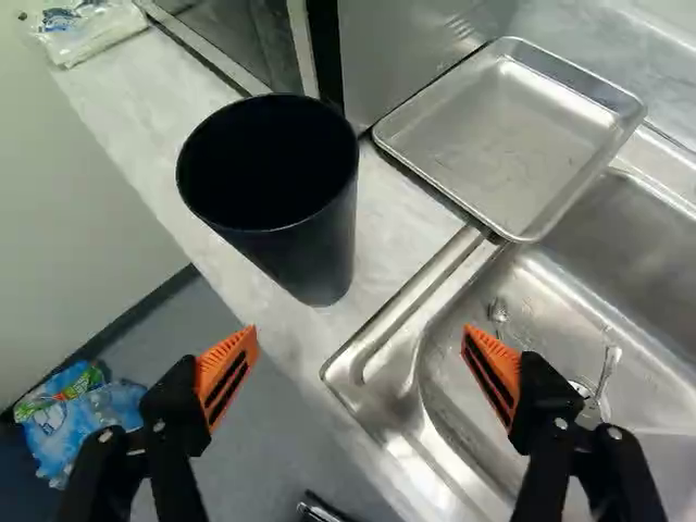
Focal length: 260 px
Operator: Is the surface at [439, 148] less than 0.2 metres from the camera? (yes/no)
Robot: no
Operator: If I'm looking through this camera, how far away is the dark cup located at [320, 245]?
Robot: 13.9 centimetres
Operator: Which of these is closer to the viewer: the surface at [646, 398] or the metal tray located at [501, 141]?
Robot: the metal tray located at [501, 141]
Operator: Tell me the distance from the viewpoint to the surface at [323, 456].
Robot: 85.6 centimetres
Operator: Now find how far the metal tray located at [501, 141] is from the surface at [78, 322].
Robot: 139.8 centimetres
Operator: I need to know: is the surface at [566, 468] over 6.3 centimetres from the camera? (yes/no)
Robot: yes
